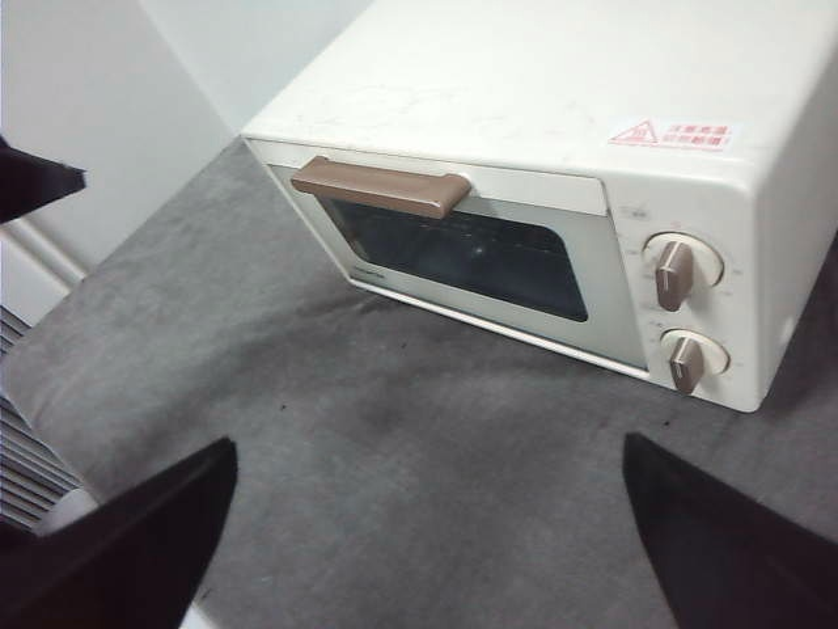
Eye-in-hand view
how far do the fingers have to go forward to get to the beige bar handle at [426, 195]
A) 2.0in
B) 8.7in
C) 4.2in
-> B
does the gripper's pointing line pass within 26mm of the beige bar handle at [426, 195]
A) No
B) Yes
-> B
